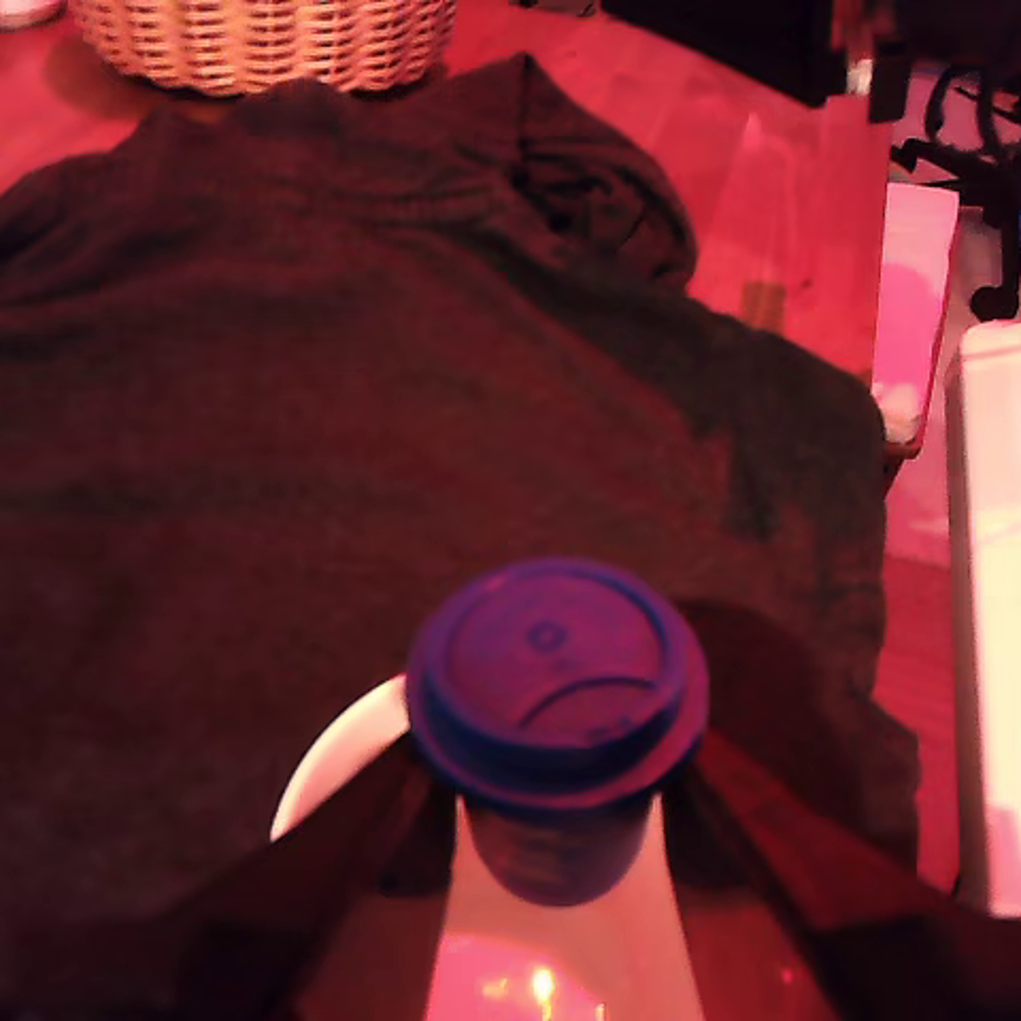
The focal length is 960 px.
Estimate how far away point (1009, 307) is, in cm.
197.8
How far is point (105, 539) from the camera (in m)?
0.301
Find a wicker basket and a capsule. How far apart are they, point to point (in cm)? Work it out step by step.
Wicker basket: pixel (262, 39), depth: about 50.2 cm
Capsule: pixel (558, 683), depth: about 10.7 cm
Difference in the image plane: about 30.1 cm
Depth difference = 50.2 - 10.7 = 39.5 cm
Distance = sqrt(difference in the image plane^2 + depth difference^2) = sqrt(30.1^2 + 39.5^2) = 49.7 cm
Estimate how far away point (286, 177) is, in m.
0.390
